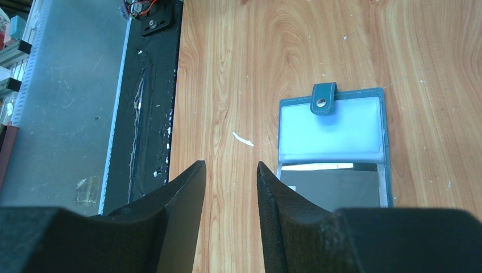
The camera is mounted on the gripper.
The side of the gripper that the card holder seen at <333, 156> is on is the right.
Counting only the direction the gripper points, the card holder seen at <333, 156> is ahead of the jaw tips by 5.4 centimeters.
